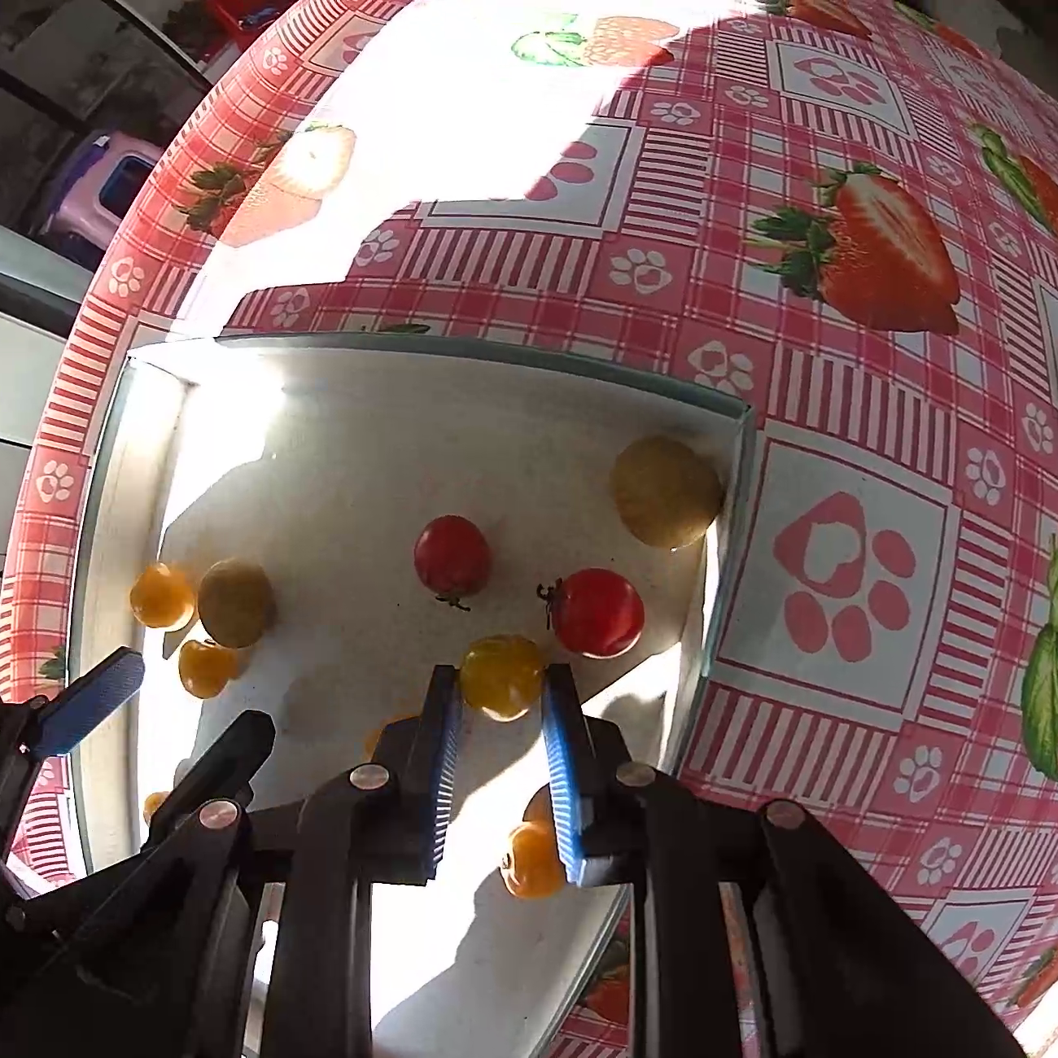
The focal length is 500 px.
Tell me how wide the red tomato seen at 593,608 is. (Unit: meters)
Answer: 0.021m
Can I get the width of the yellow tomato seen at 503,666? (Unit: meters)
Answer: 0.019m
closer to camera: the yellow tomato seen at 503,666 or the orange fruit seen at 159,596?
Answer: the yellow tomato
